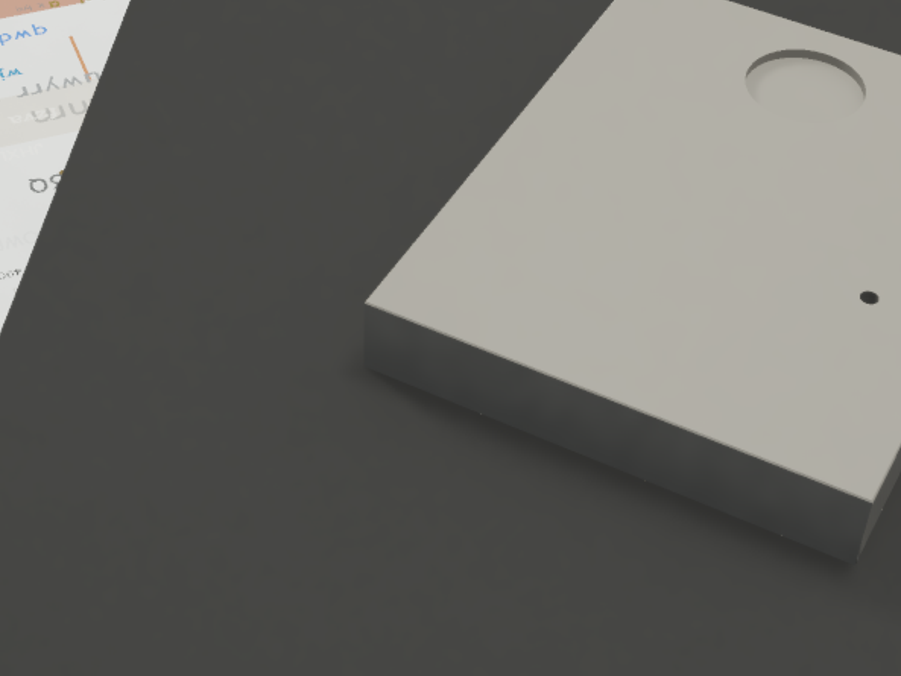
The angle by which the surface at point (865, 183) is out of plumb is 90°.
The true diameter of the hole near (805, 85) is 4.3 cm.
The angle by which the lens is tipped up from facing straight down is 45°.
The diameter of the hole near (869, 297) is 0.6 cm.
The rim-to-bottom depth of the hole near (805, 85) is 0.4 cm.
